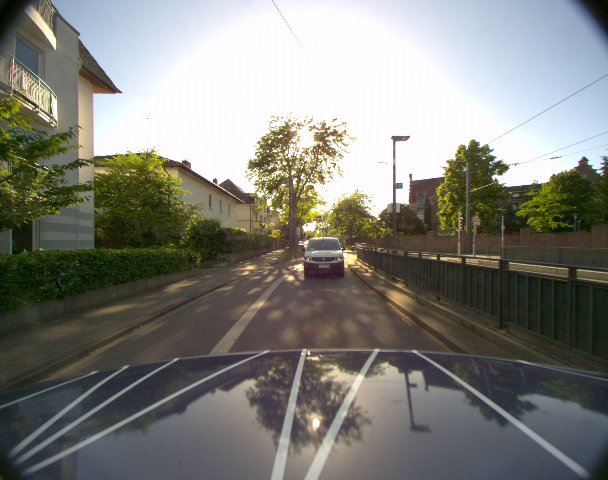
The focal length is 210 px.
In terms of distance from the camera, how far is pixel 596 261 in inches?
399

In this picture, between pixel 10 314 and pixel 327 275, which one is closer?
pixel 10 314

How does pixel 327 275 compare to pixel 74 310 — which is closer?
pixel 74 310

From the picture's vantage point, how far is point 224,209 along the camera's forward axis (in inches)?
988

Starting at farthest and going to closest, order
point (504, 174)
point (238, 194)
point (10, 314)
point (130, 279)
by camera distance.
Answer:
point (238, 194) > point (504, 174) > point (130, 279) > point (10, 314)

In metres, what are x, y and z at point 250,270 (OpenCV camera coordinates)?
(-3.18, 1.62, 12.43)

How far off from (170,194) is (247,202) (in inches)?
882

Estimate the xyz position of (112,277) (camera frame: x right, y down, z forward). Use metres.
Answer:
(-4.68, 0.84, 5.19)

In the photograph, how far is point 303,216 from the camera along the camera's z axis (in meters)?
43.8

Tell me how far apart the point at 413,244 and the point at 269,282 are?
2690 centimetres

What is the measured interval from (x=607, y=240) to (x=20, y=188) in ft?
98.1

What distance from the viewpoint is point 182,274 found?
8.21m

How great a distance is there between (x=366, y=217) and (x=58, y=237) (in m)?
41.1

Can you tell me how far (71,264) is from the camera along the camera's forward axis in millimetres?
4281

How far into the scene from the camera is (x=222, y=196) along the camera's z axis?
2446 cm

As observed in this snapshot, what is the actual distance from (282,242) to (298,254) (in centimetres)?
1829

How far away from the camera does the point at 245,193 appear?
4065cm

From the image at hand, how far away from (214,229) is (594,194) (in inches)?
1257

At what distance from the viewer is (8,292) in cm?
337

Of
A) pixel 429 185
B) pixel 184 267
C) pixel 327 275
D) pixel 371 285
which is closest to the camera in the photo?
pixel 371 285

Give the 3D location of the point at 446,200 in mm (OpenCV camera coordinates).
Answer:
(21182, -6246, 32063)

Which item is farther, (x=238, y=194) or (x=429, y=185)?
(x=429, y=185)

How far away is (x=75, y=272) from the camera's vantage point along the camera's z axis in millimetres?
4423
